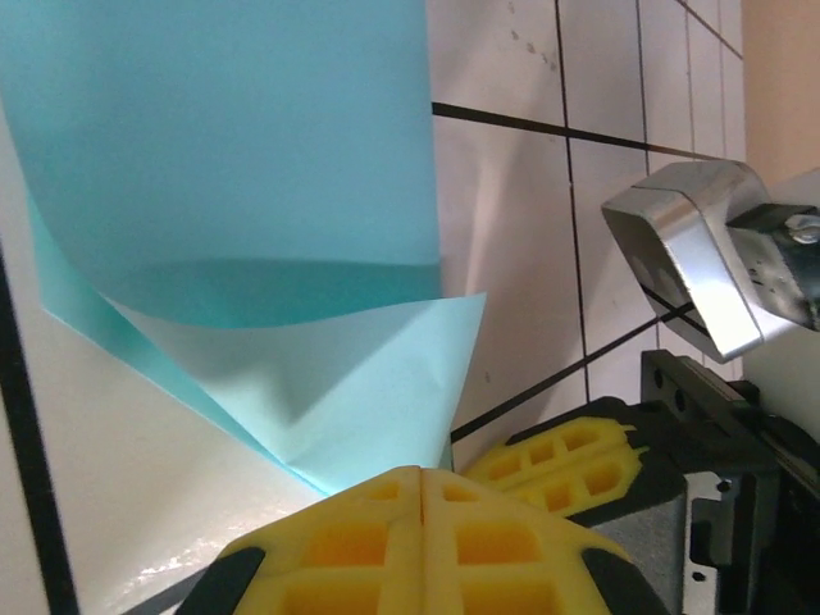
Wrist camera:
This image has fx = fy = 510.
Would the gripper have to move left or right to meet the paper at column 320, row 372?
left
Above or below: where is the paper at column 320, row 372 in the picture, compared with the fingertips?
above
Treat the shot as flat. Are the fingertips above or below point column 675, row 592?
above
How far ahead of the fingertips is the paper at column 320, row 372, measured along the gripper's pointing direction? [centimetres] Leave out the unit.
3.1
